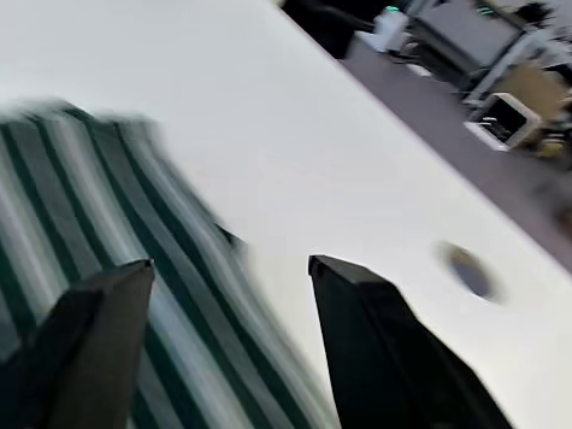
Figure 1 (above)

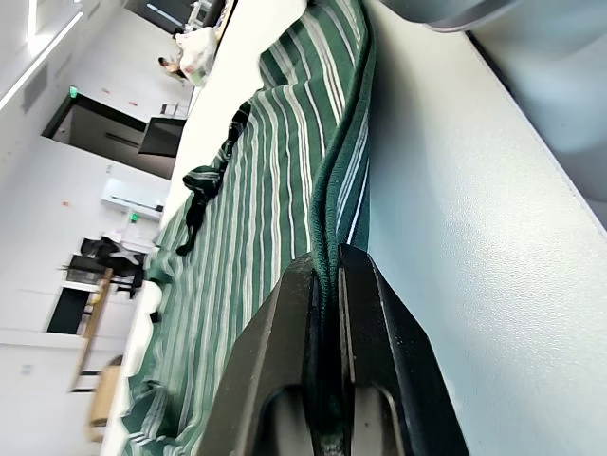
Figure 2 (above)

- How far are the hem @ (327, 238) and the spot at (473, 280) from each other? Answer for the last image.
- Approx. 2.1 inches.
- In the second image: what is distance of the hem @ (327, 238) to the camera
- Approx. 3.6 inches.
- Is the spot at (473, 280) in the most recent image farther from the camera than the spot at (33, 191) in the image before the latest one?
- Nope.
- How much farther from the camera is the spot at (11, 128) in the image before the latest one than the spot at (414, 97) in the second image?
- 2.2 inches.
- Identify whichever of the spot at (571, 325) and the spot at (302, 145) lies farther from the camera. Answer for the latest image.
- The spot at (302, 145).
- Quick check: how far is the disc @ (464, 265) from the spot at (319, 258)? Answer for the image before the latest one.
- Approx. 10.7 inches.
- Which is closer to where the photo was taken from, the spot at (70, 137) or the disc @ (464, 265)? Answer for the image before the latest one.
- The spot at (70, 137).
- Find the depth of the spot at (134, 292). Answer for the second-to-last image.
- Approx. 3.4 inches.
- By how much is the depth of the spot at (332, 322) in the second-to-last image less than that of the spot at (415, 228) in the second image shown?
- 1.3 inches.
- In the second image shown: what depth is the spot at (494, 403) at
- Approx. 3.4 inches.
